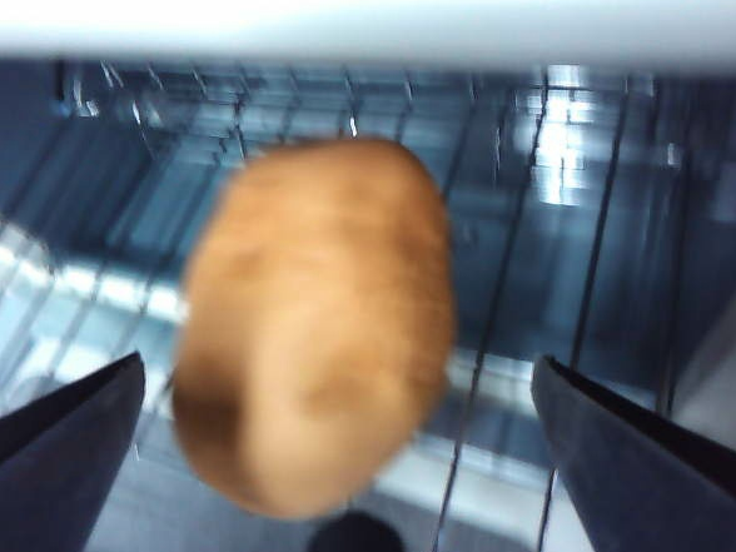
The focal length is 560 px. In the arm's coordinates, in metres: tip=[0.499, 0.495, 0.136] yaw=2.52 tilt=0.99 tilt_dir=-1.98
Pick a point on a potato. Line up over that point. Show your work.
Potato: at (314, 323)
Where the gripper would land: (348, 367)
Gap right in the picture ~ 0.005 m (measured parallel to the ground, though from here the point appears left of the landing spot)
Gap up in the picture ~ -0.007 m (measured parallel to the ground, though from here the point appears above the landing spot)
Picture right, in the arm's axes = (cos(yaw), sin(yaw)) = (cos(2.52), sin(2.52)) = (-0.813, 0.582)
Picture up, in the arm's axes = (-sin(yaw), cos(yaw)) = (-0.582, -0.813)
Move = gap right * picture right + gap up * picture up = 0.005 * (-0.813, 0.582) + (-0.007) * (-0.582, -0.813) = (0.000, 0.009) m
Target = tip + move = (0.499, 0.495) + (0.000, 0.009) = (0.499, 0.504) m
Distance to move = sqrt(0.000**2 + 0.009**2) = 0.009 m
Lined up already (within 0.02 m)? 0.009 < 0.02, so yes
